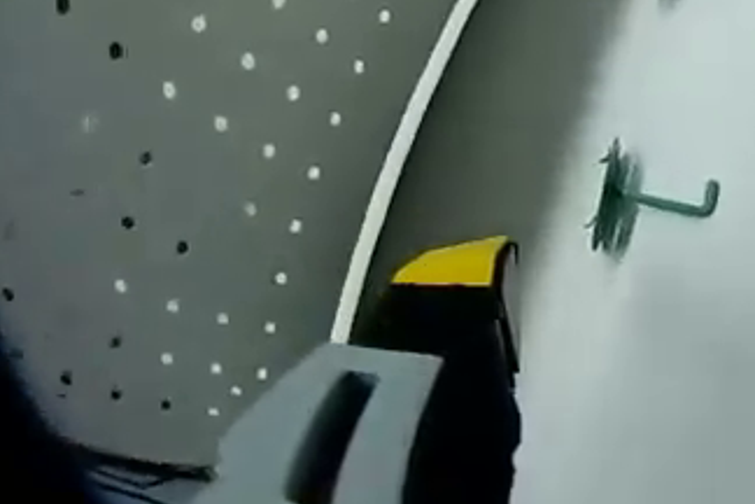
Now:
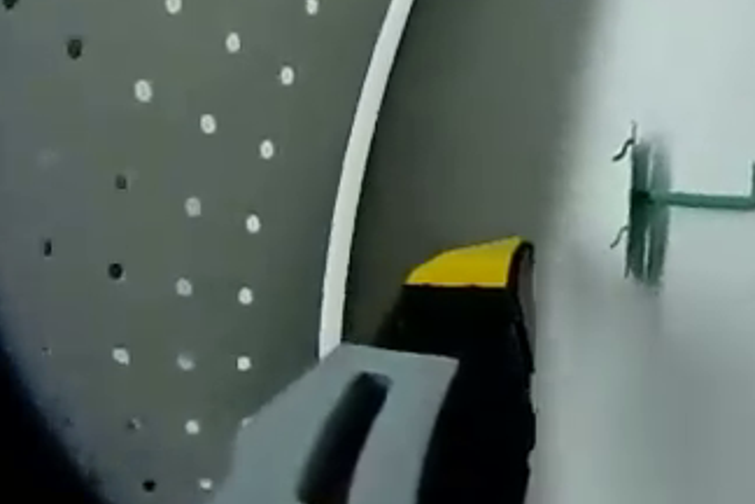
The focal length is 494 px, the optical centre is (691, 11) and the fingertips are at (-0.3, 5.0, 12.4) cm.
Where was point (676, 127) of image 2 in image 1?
[655, 145]
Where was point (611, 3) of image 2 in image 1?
[620, 44]
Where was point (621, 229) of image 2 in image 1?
[594, 214]
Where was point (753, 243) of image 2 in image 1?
[708, 244]
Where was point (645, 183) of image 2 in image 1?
[622, 183]
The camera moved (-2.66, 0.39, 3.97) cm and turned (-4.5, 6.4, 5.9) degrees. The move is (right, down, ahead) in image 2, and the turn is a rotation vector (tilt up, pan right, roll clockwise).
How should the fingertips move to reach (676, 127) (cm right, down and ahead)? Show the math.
In image 1: (655, 145)
Lens distortion: small
Without the rotation = (655, 145) rotated by (4.5, -6.4, -5.9) degrees = (612, 111)
Parallax in x = 612 - 676 = -64 px
Pixels from centre = 612 - 691 = -79 px
Depth = (focal length × move right - pixels from centre × move ahead) / parallax = (494 × (-2.66) - (-79) × 3.97) / (-64) = (-1314.04 - (-313.63)) / (-64) = -1000.41 / (-64) = 15.6 cm
Right of the camera = (x - centre x) × depth / focal length = (676 - 691) × 15.6 / 494 = -0.5 cm
Down from the camera = (y - centre y) × depth / focal length = (127 - 11) × 15.6 / 494 = 3.7 cm
Offset = (right, down, depth) - fingertips = (-0.5, 3.7, 15.6) - (-0.3, 5.0, 12.4) = (-0.2, -1.3, 3.2) cm
Between the fingers? no
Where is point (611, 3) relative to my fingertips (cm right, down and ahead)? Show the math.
In image 1: (620, 44)
Lens distortion: small
Without the rotation = (620, 44) rotated by (4.5, -6.4, -5.9) degrees = (565, 16)
Parallax in x = 565 - 611 = -46 px
Pixels from centre = 565 - 691 = -126 px
Depth = (focal length × move right - pixels from centre × move ahead) / parallax = (494 × (-2.66) - (-126) × 3.97) / (-46) = (-1314.04 - (-500.22)) / (-46) = -813.82 / (-46) = 17.7 cm
Right of the camera = (x - centre x) × depth / focal length = (611 - 691) × 17.7 / 494 = -2.9 cm
Down from the camera = (y - centre y) × depth / focal length = (3 - 11) × 17.7 / 494 = -0.3 cm
Offset = (right, down, depth) - fingertips = (-2.9, -0.3, 17.7) - (-0.3, 5.0, 12.4) = (-2.6, -5.3, 5.3) cm
Between the fingers? no
